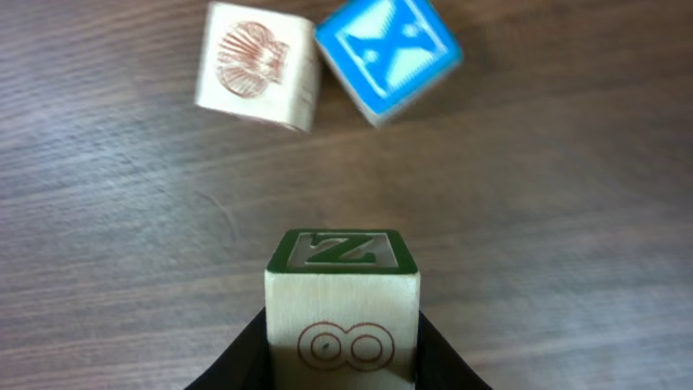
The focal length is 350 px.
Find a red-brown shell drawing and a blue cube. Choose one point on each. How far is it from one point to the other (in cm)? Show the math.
Red-brown shell drawing: pixel (251, 55), depth ~ 10.0 cm
Blue cube: pixel (391, 49), depth ~ 9.7 cm
Difference across the image ~ 3.9 cm
Depth difference = 10.0 - 9.7 = 0.3 cm
Straight-line distance = sqrt(difference across the image**2 + depth difference**2) = sqrt(3.9**2 + 0.3**2) = 3.9 cm
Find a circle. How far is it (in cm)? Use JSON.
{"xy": [366, 352], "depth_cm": 7.5}
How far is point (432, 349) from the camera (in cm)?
6.9
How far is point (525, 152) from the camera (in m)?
0.13
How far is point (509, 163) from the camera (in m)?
0.13
